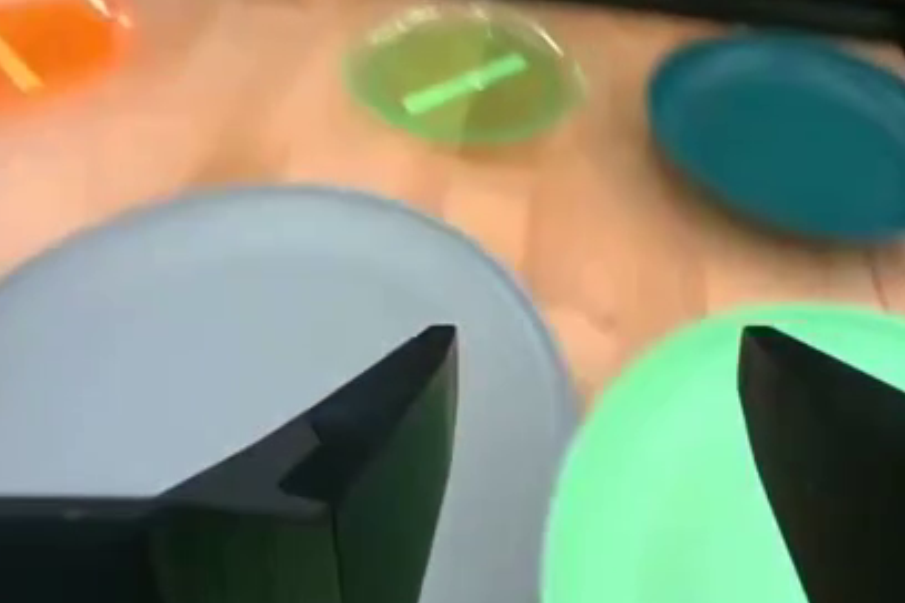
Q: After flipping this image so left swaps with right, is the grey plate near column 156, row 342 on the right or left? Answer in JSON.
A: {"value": "right"}
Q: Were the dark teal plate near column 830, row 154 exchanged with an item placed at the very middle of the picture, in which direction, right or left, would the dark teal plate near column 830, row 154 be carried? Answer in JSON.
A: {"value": "left"}
